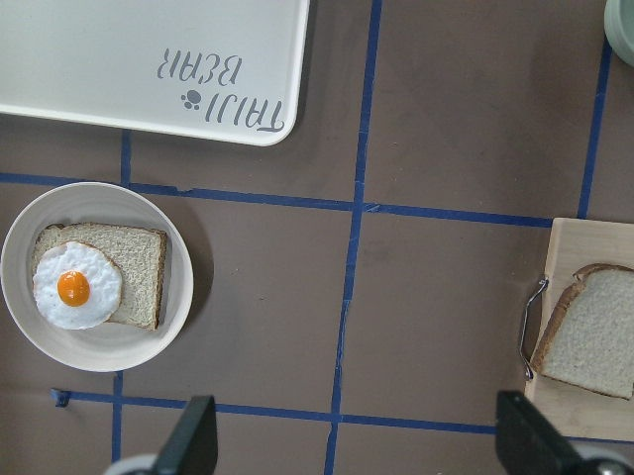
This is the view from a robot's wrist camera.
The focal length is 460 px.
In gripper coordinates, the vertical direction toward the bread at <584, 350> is down.
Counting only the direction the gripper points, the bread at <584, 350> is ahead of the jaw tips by 0.310 meters.
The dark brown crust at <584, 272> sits 0.408 meters from the gripper's fingertips.
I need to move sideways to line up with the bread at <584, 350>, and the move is 0.264 meters right.
